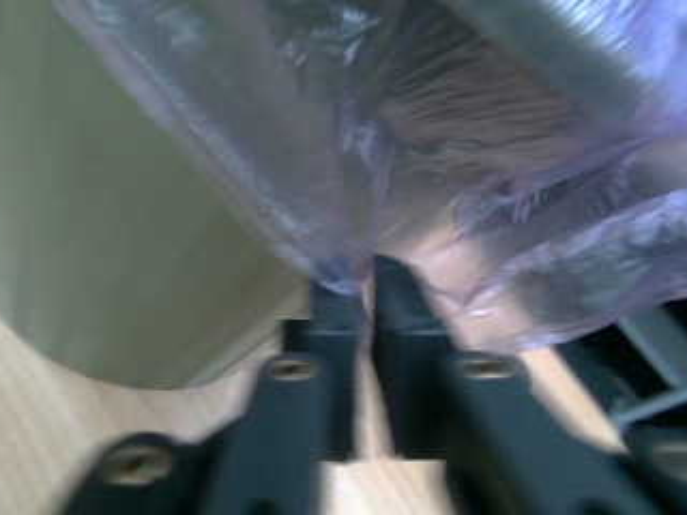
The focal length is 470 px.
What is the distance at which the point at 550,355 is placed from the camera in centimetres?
44.3

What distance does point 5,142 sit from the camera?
119 millimetres

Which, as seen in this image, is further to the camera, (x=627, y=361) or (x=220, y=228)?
(x=627, y=361)

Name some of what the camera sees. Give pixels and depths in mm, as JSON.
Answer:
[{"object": "bucket", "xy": [97, 215], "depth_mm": 124}]

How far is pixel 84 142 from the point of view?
0.360 feet

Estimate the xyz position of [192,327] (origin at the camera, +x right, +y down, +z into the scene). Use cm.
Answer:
(-5.3, 2.4, 16.0)

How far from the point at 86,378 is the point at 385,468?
15.8 cm

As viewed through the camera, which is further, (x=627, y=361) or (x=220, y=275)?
(x=627, y=361)

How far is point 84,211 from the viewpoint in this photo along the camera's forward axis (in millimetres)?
124

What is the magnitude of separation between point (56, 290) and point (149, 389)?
68mm

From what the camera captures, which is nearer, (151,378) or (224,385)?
(151,378)

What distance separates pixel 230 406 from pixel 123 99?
158 mm

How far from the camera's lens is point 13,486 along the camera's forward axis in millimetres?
151

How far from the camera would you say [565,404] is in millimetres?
407

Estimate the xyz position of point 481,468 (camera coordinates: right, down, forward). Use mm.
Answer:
(17, 26, 58)

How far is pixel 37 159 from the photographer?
0.384ft

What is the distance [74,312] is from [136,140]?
0.267 feet

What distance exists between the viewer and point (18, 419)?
0.532 feet
